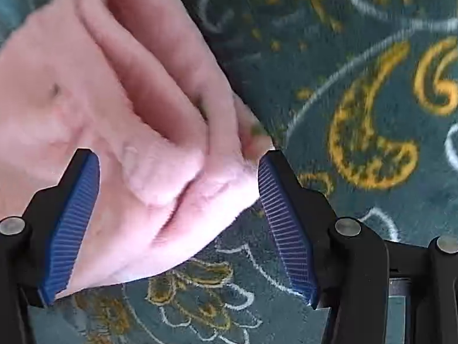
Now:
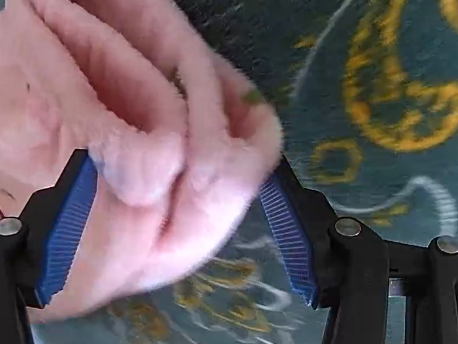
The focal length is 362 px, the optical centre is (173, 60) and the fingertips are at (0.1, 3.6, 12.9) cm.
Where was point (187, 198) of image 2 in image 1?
[194, 203]
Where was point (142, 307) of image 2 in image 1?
[110, 301]
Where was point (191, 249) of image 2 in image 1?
[183, 248]
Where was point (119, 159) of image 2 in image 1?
[151, 165]
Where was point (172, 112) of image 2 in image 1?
[197, 132]
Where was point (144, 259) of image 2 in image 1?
[139, 254]
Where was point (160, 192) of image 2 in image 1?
[173, 196]
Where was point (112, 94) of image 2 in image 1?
[147, 110]
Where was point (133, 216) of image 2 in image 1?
[146, 214]
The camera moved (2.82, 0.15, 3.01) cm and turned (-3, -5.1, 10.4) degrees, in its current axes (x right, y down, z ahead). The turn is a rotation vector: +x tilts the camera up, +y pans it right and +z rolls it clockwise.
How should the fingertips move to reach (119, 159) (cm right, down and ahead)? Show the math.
Match in image 1: (151, 165)
Lens distortion: small
Without the rotation = (151, 165) rotated by (3, 5.1, -10.4) degrees = (201, 144)
Parallax in x = 201 - 119 = 82 px
Pixels from centre = 201 - 173 = 28 px
Depth = (focal length * move right - pixels from centre * move ahead) / parallax = (362 * 2.82 - 28 * 3.01) / 82 = (1020.84 - 84.28) / 82 = 936.56 / 82 = 11.4 cm
Right of the camera = (x - centre x) * depth / focal length = (119 - 173) * 11.4 / 362 = -1.7 cm
Down from the camera = (y - centre y) * depth / focal length = (159 - 60) * 11.4 / 362 = 3.1 cm
From the fingertips = (right, down, depth) - fingertips = (-1.7, 3.1, 11.4) - (0.1, 3.6, 12.9) = (-1.8, -0.5, -1.5) cm
Would the fingertips close on that exact spot? yes
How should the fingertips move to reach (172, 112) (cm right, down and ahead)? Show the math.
Match in image 1: (197, 132)
Lens distortion: small
Without the rotation = (197, 132) rotated by (3, 5.1, -10.4) degrees = (240, 105)
Parallax in x = 240 - 172 = 68 px
Pixels from centre = 240 - 173 = 67 px
Depth = (focal length * move right - pixels from centre * move ahead) / parallax = (362 * 2.82 - 67 * 3.01) / 68 = (1020.84 - 201.67) / 68 = 819.17 / 68 = 12.0 cm
Right of the camera = (x - centre x) * depth / focal length = (172 - 173) * 12.0 / 362 = 0.0 cm
Down from the camera = (y - centre y) * depth / focal length = (112 - 60) * 12.0 / 362 = 1.7 cm
From the fingertips = (right, down, depth) - fingertips = (0.0, 1.7, 12.0) - (0.1, 3.6, 12.9) = (-0.1, -1.9, -0.9) cm
Would the fingertips close on that exact spot? no
